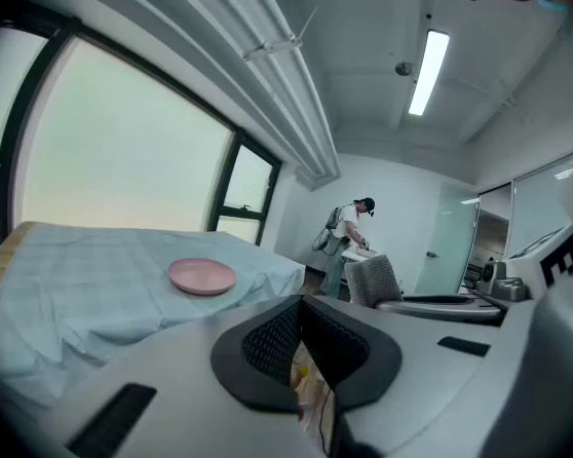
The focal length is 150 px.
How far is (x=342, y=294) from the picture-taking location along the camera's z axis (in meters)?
2.312

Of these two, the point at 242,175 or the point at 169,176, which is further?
the point at 242,175

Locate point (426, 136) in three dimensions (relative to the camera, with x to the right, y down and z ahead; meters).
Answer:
(2.818, -1.864, 2.085)

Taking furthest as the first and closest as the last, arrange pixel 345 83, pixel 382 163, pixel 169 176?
pixel 382 163 > pixel 345 83 > pixel 169 176

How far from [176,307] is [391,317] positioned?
1.597 feet

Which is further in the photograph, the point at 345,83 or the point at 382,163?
the point at 382,163

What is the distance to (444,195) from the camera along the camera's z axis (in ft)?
6.490

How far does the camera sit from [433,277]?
6.616 feet

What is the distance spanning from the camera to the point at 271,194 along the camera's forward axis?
7.821ft

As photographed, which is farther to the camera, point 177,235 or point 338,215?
point 338,215

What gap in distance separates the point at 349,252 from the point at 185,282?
1.855 m

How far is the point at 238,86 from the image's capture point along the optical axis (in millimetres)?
976

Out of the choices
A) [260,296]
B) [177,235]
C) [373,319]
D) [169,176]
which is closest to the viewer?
[373,319]

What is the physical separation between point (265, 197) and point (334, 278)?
5.226 feet

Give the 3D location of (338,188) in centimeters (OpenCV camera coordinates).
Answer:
(102.9, -80.7, 290.2)

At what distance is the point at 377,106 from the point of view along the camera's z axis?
6.691 ft

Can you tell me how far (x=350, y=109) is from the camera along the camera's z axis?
2.387m

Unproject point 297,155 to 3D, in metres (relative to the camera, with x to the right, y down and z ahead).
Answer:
(0.150, -1.104, 2.169)

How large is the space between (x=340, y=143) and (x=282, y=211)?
2068 mm

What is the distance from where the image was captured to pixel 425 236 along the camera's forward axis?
2.137m

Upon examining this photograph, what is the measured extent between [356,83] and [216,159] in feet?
8.057

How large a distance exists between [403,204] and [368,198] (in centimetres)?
84.6

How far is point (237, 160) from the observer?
1.689 meters
